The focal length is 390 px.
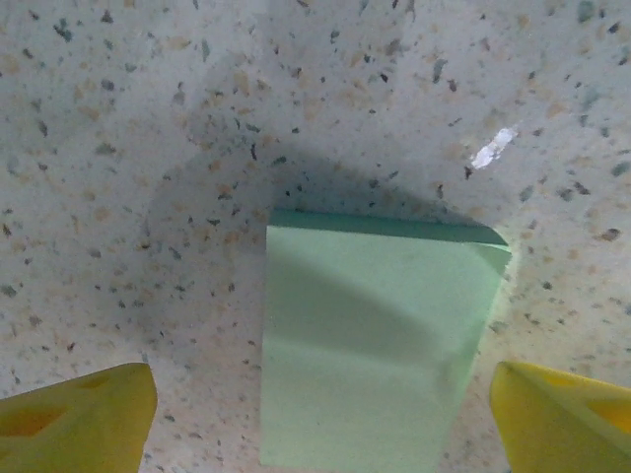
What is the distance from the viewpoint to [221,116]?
3.13 inches

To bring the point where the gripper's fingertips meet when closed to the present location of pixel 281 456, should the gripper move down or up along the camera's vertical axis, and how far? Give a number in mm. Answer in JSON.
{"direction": "down", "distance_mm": 28}

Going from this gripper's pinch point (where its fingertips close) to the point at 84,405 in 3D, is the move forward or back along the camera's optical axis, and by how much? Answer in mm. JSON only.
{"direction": "back", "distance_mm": 23}

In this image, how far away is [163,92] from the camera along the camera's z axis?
7.8cm

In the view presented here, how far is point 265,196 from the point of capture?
0.284 feet

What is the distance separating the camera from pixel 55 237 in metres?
0.09

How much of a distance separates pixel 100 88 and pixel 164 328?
6.0cm

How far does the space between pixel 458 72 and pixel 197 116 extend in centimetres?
5.3

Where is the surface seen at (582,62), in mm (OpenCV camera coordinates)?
(51, -34, 73)

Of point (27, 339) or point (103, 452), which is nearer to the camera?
point (103, 452)

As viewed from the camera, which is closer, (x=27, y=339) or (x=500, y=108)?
(x=500, y=108)

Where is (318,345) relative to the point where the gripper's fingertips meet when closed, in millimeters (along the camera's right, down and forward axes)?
(-1, -9, 2)

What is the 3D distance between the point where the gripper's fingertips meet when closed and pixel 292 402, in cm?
1.6

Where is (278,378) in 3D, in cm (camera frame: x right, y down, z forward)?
(-1.0, 3.6, 10.0)

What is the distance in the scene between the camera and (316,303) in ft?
0.29

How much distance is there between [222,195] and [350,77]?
3.7cm

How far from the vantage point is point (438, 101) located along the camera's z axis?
0.08 meters

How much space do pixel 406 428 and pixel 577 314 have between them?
0.05 m

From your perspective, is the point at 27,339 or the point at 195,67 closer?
the point at 195,67

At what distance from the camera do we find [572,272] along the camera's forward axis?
9.3 cm

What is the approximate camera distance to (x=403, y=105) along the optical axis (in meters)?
0.08

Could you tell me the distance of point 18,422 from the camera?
0.233 feet

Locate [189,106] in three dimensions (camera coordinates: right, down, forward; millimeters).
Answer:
(-26, -27, 79)

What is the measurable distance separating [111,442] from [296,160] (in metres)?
0.07

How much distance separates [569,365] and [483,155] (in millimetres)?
67
